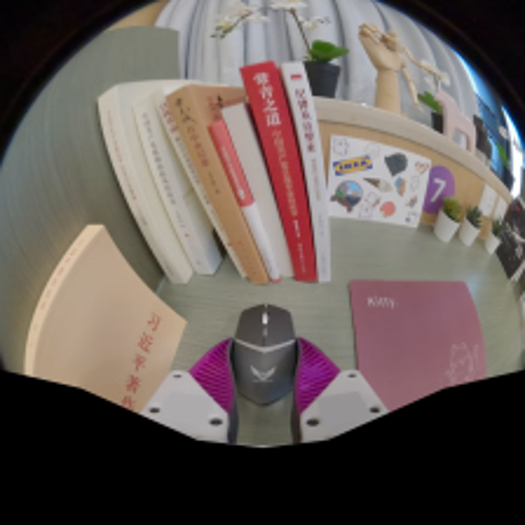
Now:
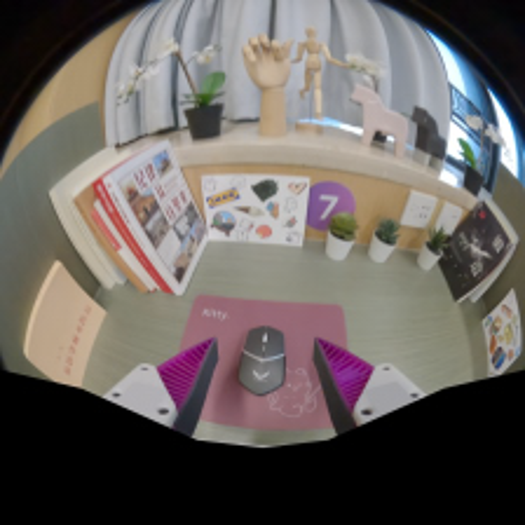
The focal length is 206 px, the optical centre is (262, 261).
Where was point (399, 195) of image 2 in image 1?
[478, 187]
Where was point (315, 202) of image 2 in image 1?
[430, 184]
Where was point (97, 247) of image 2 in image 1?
[184, 204]
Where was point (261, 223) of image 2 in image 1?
[387, 200]
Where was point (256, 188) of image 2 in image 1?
[389, 161]
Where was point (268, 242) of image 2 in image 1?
[389, 221]
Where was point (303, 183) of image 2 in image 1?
[426, 164]
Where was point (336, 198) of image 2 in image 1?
[444, 182]
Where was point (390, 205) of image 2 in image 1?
[473, 194]
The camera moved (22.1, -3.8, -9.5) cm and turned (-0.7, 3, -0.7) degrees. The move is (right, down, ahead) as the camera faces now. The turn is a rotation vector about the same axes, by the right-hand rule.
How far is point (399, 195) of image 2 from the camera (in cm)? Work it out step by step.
Match in image 1: (478, 187)
Lens distortion: too large to triangulate
Estimated depth ≈ 34.4 cm
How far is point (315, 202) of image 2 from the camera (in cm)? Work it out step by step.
Match in image 1: (430, 184)
Lens distortion: too large to triangulate
Estimated depth ≈ 39.3 cm
